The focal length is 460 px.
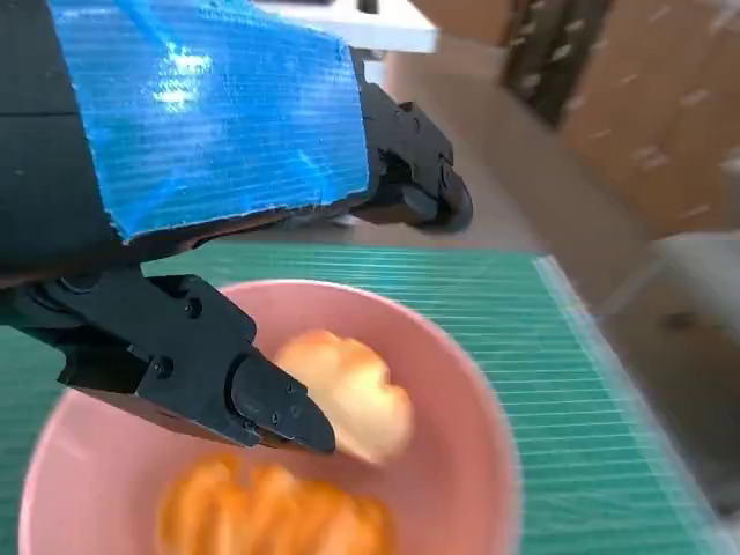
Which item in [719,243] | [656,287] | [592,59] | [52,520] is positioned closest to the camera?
[52,520]

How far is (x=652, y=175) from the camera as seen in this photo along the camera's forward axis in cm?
187.9

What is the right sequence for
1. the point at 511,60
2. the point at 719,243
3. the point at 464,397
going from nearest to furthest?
the point at 464,397, the point at 719,243, the point at 511,60

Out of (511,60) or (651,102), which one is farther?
(511,60)

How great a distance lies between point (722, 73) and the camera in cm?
160.3

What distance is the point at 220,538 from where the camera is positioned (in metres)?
0.19

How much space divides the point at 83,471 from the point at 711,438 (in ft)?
4.80

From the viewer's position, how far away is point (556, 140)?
252.3 cm

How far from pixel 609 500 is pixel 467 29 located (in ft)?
12.23

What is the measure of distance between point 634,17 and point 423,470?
2436 mm

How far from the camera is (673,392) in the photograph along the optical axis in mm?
1282

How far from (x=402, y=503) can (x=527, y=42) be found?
3.14 meters

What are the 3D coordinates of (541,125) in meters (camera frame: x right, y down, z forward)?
(1.022, -0.916, 2.664)

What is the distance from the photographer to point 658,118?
185.5 cm

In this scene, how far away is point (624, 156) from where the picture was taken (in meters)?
2.02

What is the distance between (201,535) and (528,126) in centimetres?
282.1

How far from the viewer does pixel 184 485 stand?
0.668 feet

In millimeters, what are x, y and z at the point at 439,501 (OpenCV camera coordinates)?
(35, 108, 221)

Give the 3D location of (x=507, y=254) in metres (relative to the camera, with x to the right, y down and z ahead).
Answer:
(0.146, -0.027, 0.477)

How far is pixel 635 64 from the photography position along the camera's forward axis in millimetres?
1970

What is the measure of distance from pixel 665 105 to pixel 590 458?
2.02 metres

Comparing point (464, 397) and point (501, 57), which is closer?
point (464, 397)

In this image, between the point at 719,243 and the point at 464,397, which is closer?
the point at 464,397
